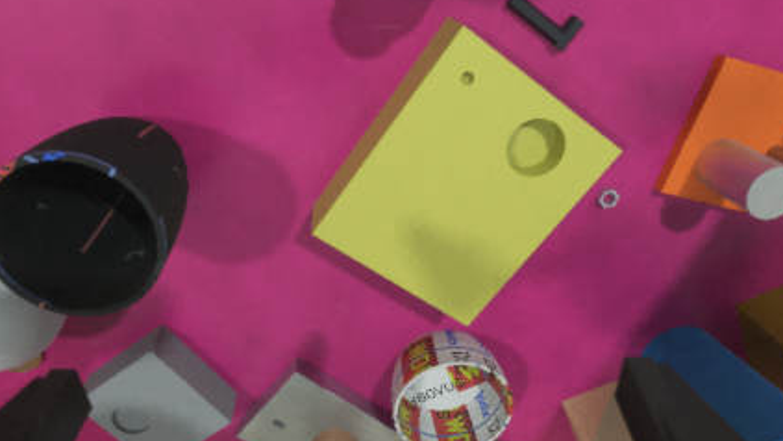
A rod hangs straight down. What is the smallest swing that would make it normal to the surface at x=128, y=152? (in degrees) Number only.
89
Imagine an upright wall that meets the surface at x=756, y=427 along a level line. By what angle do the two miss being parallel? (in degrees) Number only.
6
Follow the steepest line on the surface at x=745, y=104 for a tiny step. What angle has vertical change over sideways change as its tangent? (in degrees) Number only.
0
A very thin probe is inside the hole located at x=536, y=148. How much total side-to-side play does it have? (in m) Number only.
0.03
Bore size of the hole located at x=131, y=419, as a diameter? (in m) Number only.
0.02
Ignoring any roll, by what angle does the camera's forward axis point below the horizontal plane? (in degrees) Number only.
65
